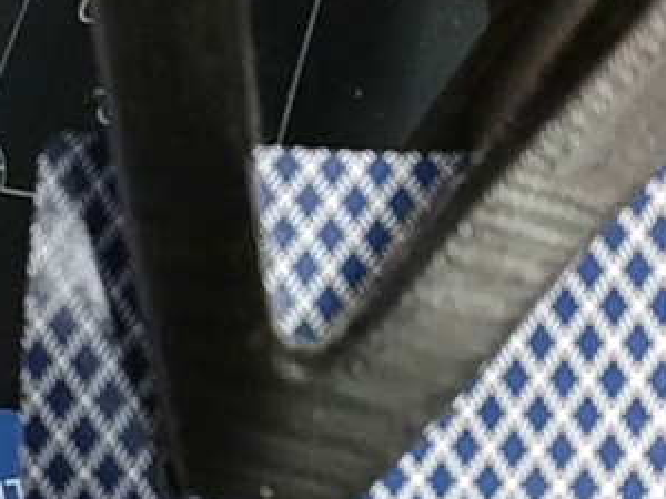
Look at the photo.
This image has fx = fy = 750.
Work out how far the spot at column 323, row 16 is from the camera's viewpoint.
Approx. 17.7 cm

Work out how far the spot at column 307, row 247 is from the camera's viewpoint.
Approx. 6.2 cm

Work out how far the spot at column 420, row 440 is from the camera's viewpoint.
Approx. 6.1 cm

